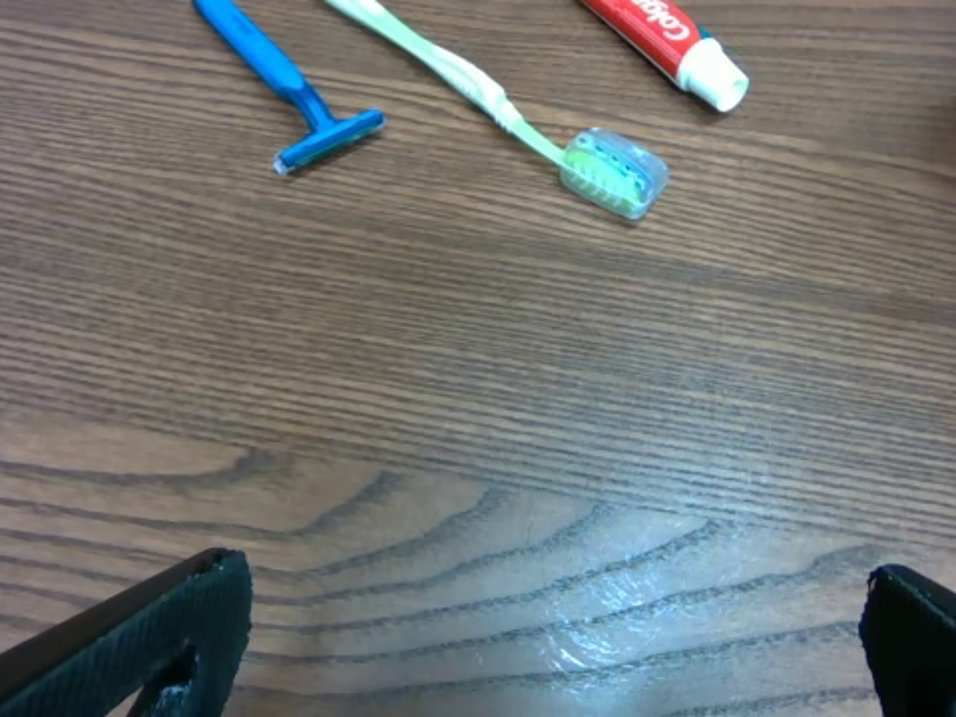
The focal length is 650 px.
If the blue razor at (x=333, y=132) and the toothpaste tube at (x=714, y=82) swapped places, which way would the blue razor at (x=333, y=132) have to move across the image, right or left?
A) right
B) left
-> A
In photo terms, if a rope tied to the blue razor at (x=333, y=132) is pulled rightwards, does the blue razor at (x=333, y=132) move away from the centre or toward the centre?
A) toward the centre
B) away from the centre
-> A
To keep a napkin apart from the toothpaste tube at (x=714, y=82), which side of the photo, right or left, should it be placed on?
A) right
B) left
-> B
